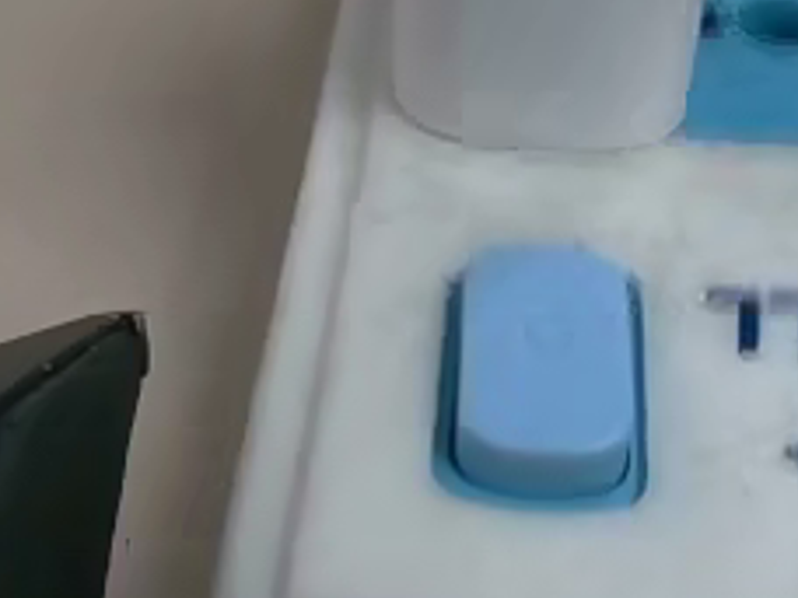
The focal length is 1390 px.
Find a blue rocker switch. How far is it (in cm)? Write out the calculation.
Location: (544, 326)
Edges: (449, 375), (638, 375)
Size in pixels = 638 - 449 = 189 px
Physical size ~ 1.2 cm
Depth = focal length * physical size / size in pixels = 1390 * 1.2 / 189 = 8.8 cm
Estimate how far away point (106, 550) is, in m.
0.093
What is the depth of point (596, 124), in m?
0.105
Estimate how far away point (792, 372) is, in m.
0.092
